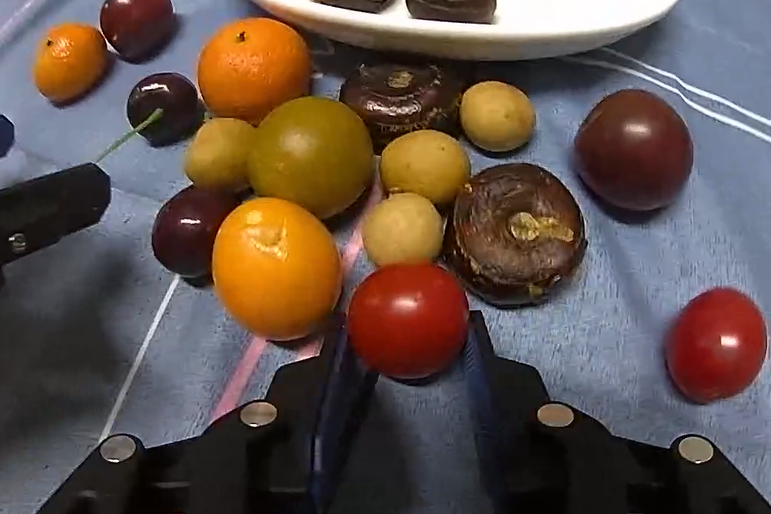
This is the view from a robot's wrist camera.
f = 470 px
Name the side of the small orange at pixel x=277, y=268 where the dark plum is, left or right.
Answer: right
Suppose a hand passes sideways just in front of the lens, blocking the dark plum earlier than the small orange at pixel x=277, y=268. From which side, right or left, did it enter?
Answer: right
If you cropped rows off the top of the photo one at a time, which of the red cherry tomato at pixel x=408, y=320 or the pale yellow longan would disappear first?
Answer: the pale yellow longan
